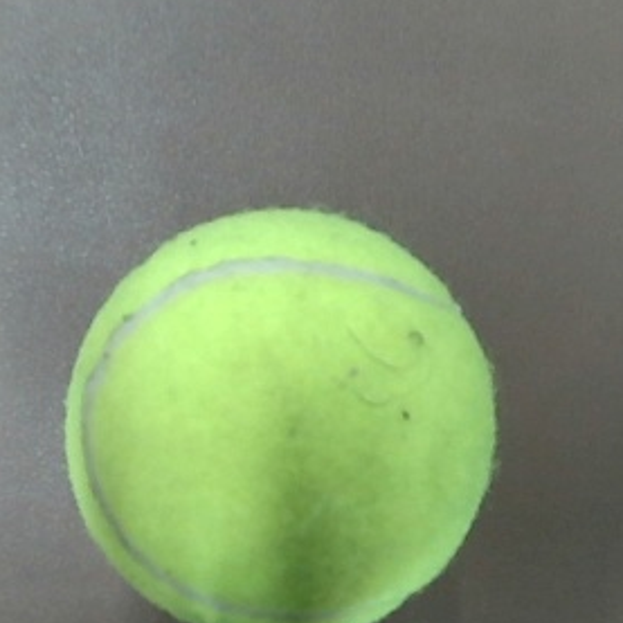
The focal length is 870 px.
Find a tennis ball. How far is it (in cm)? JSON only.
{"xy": [282, 399], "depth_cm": 12.0}
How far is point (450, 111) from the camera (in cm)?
15.7
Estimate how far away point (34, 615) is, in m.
0.157
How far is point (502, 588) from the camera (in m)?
0.161
